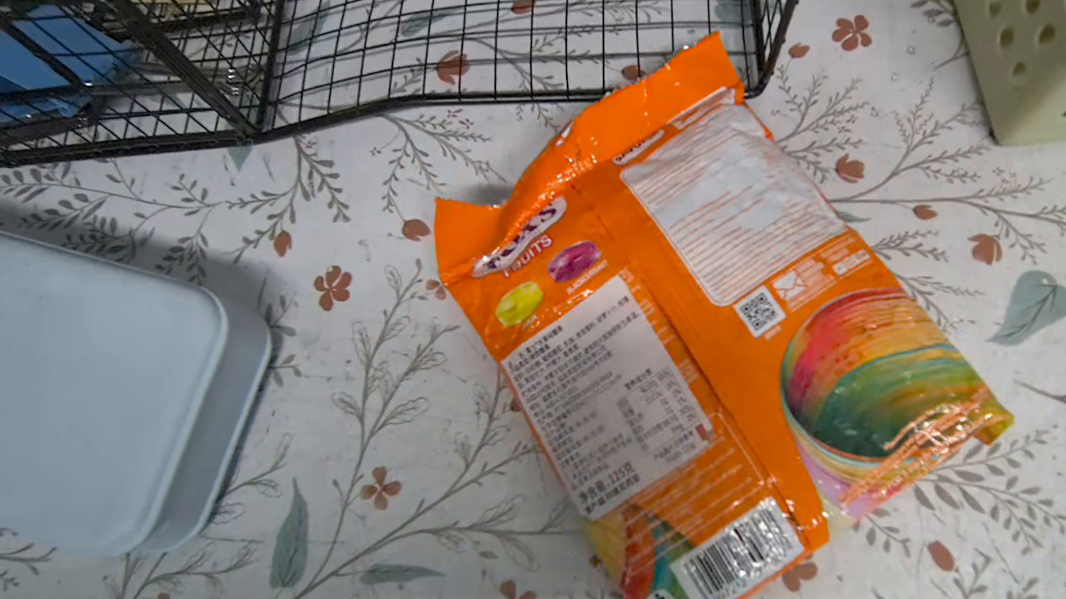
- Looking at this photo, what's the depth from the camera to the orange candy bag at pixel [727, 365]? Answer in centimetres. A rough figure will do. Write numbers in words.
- seventeen centimetres
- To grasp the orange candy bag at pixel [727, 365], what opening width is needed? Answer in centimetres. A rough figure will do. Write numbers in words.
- twelve centimetres
